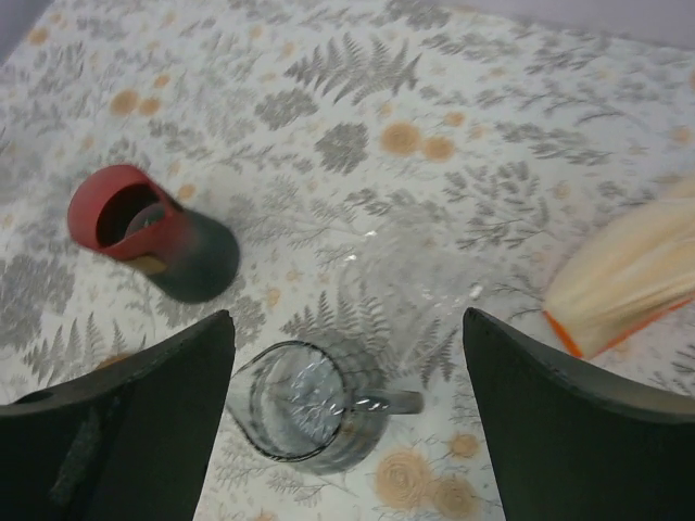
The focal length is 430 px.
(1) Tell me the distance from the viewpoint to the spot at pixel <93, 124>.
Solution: 0.531 m
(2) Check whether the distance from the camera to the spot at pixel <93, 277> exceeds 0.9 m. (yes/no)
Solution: No
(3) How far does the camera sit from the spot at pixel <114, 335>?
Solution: 0.427 m
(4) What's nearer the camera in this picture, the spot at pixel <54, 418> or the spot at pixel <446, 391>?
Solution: The spot at pixel <54, 418>
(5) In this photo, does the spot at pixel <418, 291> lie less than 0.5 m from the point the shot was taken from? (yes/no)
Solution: Yes
